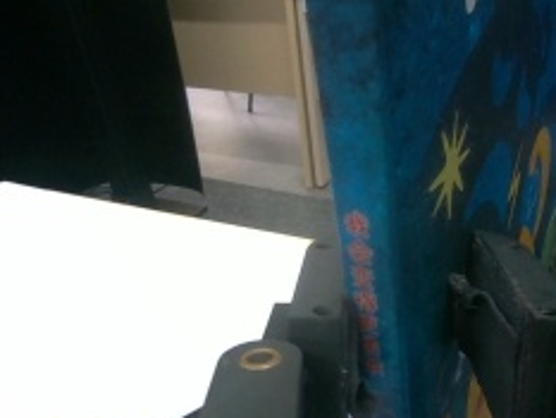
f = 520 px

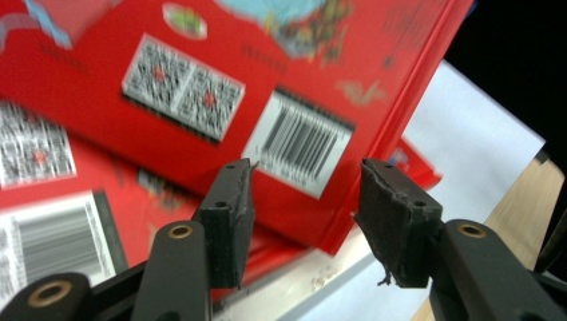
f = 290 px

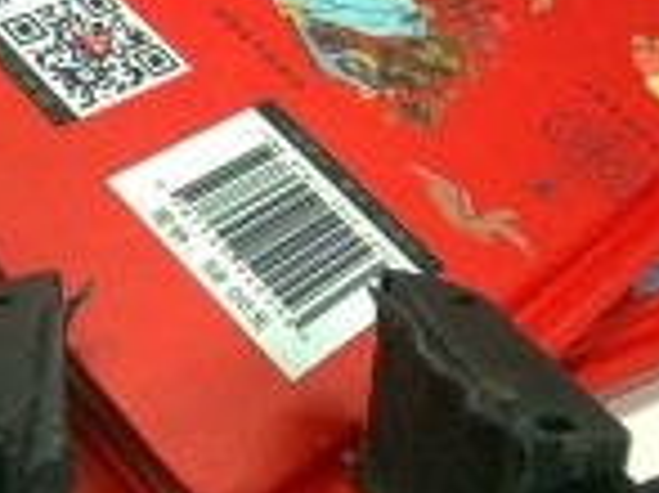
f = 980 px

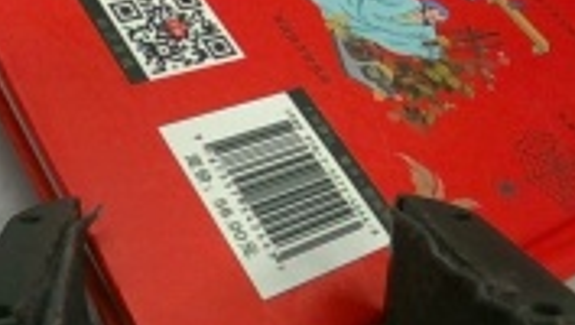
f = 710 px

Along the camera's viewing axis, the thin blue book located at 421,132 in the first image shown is 6.5 cm out.
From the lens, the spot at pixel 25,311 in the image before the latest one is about 8.7 cm away.
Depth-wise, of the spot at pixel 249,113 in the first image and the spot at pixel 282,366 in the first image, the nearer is the spot at pixel 282,366 in the first image.
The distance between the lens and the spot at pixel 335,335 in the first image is 6.9 cm.
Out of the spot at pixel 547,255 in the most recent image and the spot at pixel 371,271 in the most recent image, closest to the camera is the spot at pixel 371,271 in the most recent image.
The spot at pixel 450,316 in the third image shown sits 9.1 cm from the camera.
